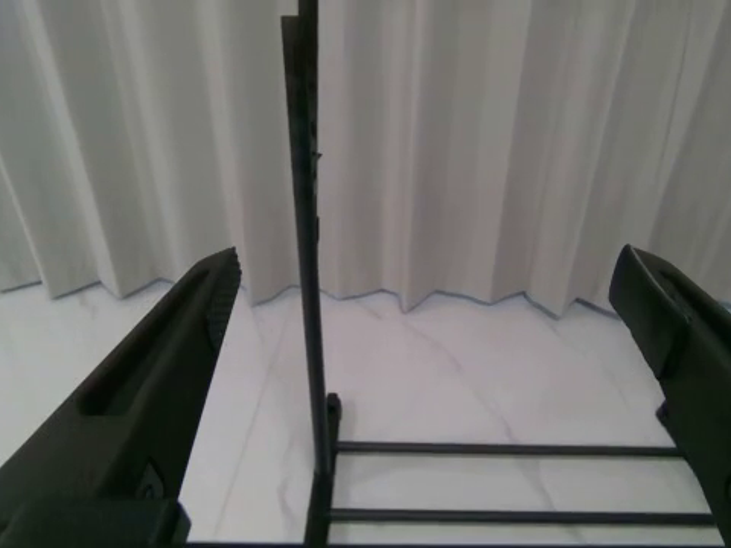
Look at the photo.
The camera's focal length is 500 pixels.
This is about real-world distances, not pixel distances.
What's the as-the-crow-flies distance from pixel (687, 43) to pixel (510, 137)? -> Around 41.0 centimetres.
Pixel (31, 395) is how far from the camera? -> Around 105.2 centimetres.
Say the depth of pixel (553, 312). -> Around 133.2 centimetres.
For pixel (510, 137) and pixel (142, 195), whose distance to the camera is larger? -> Pixel (142, 195).
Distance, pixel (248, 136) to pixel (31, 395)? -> Around 73.3 centimetres.
